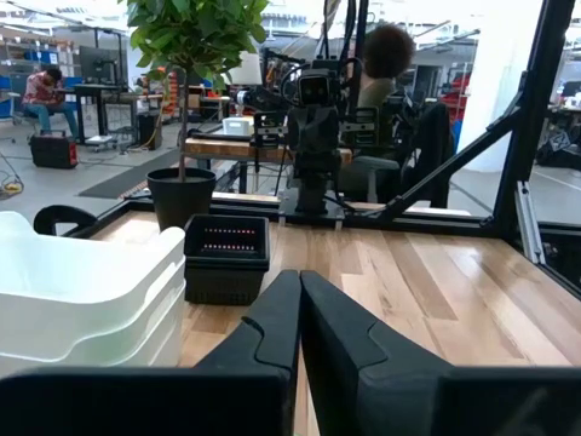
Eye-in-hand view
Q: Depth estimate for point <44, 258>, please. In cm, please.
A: Roughly 36.0cm from the viewpoint.
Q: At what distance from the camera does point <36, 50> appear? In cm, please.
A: It's roughly 457.3cm from the lens.
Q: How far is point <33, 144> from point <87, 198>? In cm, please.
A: They're about 157.1cm apart.
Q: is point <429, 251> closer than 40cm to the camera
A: nope
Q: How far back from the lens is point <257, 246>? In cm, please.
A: It's roughly 55.0cm from the lens.
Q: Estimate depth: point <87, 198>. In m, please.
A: Around 3.337m.
